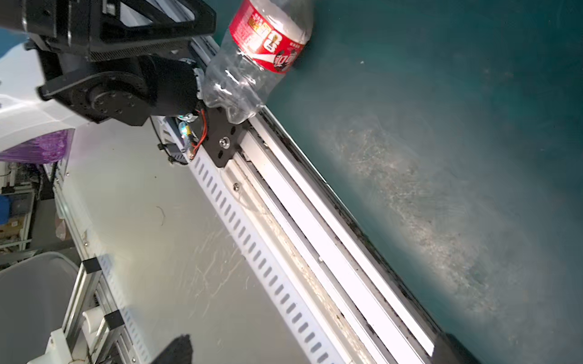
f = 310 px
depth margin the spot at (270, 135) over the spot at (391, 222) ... 0.08 metres
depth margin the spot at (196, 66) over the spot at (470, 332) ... 0.16 metres
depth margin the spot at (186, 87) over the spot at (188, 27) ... 0.14 metres
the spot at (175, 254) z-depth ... 0.47 metres
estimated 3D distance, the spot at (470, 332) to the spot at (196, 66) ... 0.38 metres
